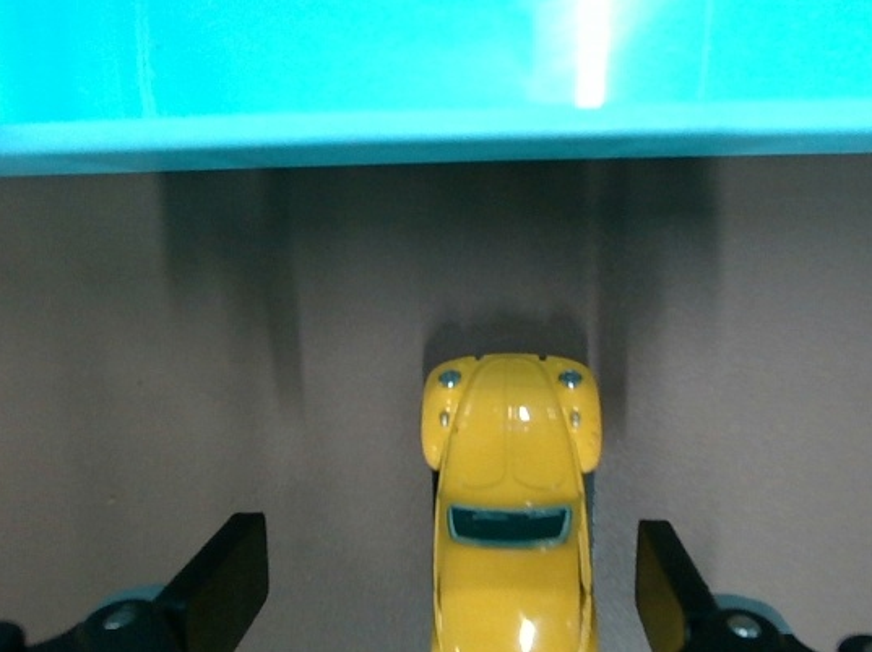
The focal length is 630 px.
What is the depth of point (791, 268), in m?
0.173
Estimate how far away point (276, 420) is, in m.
0.188
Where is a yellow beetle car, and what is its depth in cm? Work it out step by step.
Location: (510, 419)
Opposite edges: (436, 526), (588, 526)
Size in the image = 588 - 436 = 152 px
Physical size: about 3.8 cm
Depth = focal length * physical size / size in the image = 630 * 3.8 / 152 = 15.8 cm
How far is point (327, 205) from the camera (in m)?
0.178
